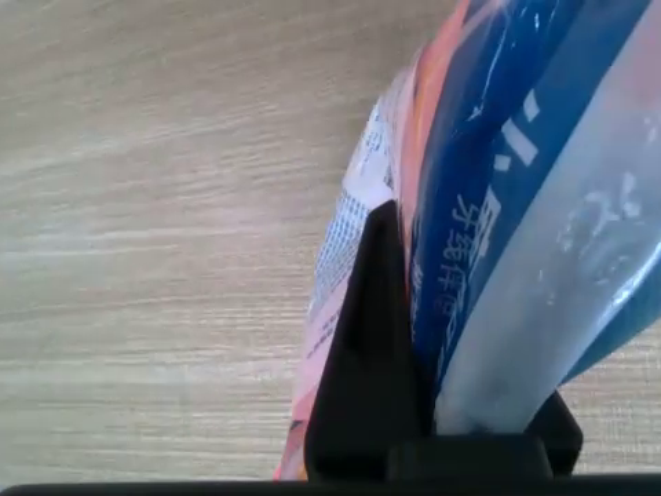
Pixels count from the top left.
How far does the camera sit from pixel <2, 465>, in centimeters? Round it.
That's 34 cm.
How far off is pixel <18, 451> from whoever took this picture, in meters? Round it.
That's 0.33 m.
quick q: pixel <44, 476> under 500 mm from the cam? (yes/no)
Yes
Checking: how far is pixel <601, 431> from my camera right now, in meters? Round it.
Looks like 0.19 m.
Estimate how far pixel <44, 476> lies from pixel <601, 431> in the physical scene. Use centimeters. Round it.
About 34 cm.
